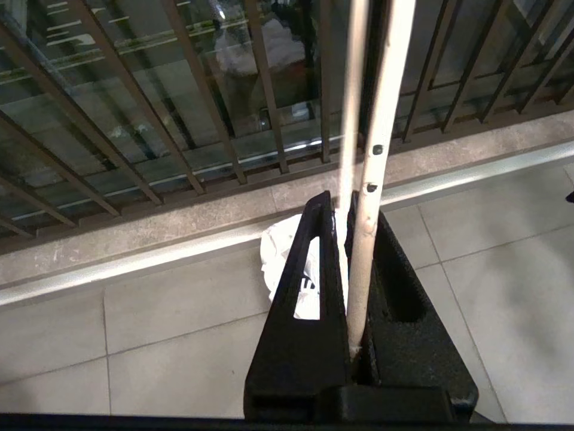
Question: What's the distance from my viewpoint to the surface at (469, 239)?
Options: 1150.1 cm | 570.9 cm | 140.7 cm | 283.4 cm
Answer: 140.7 cm

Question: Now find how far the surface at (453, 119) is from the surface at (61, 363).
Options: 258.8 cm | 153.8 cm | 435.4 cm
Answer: 153.8 cm

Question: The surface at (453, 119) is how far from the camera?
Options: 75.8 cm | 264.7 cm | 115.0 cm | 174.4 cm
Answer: 115.0 cm

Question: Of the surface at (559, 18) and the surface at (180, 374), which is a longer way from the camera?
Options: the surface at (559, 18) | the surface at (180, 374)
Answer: the surface at (180, 374)

